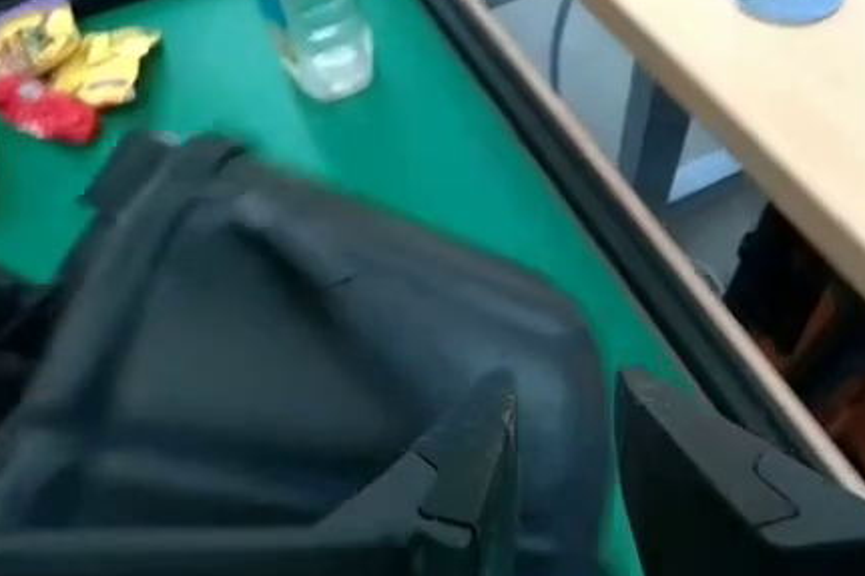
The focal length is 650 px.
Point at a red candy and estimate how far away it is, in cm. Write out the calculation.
Pixel: (45, 111)
Opposite edges: (30, 132), (50, 89)
Apparent span = √((50 − 30)² + (132 − 89)²) = 47 px
Real span ≈ 3.0 cm
Depth = focal length × real span ÷ apparent span = 650 × 3.0 ÷ 47 = 41.5 cm
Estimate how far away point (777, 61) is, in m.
0.388
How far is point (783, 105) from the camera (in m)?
0.370
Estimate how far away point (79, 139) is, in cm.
40.3
